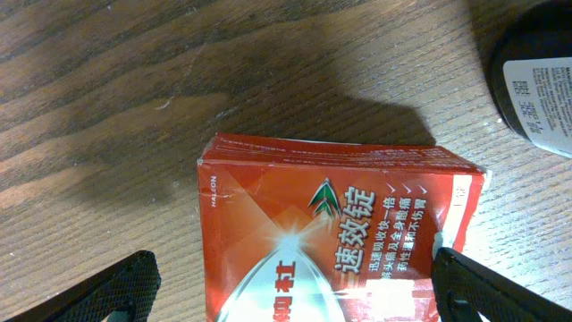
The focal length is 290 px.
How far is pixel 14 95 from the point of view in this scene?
0.366 feet

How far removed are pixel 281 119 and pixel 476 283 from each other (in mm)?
80

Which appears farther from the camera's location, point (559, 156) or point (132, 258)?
point (559, 156)

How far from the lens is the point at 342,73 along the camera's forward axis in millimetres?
107

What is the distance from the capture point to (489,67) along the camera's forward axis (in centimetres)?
10.4

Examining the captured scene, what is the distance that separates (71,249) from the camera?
13.0 centimetres

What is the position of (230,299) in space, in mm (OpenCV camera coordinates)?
(-19, 44, 92)

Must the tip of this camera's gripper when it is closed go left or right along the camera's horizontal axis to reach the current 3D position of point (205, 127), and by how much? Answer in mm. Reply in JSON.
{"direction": "left", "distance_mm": 31}

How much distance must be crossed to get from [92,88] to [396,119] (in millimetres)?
117

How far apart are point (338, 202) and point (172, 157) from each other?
71 millimetres

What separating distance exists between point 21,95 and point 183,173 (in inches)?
2.68

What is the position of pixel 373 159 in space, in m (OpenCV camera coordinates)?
(0.027, -0.001, 0.092)

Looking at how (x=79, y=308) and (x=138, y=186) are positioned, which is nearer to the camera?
(x=79, y=308)

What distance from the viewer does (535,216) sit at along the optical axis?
0.403ft

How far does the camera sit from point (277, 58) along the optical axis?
10.6cm

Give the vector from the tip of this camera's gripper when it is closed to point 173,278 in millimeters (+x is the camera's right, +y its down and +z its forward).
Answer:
(-52, 21, 39)

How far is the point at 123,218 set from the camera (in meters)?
0.126

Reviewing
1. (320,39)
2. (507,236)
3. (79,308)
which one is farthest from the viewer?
(507,236)

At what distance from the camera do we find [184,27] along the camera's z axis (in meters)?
0.103

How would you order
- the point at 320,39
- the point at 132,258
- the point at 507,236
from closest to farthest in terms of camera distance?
the point at 132,258, the point at 320,39, the point at 507,236

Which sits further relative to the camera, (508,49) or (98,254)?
(98,254)

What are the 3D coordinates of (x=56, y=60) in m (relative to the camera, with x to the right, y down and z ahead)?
(-0.087, -0.038, 0.107)

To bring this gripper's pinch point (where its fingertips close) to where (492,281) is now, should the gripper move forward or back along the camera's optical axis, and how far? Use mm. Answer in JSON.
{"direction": "back", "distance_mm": 25}

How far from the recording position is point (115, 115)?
11.3 cm

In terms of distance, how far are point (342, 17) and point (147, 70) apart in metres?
0.074

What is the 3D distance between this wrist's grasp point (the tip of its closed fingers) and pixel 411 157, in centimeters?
5.4

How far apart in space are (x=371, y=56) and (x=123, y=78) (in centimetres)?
9.3
